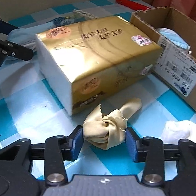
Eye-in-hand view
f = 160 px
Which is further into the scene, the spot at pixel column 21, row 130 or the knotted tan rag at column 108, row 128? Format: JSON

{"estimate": "spot at pixel column 21, row 130"}

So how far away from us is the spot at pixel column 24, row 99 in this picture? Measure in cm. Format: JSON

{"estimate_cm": 19.2}

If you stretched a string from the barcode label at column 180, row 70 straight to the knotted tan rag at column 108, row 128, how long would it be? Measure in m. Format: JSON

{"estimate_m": 0.135}

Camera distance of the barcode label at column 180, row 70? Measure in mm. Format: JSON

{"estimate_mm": 200}

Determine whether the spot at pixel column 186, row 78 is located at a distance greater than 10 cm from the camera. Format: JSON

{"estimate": true}

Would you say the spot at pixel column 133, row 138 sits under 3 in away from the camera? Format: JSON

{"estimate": false}

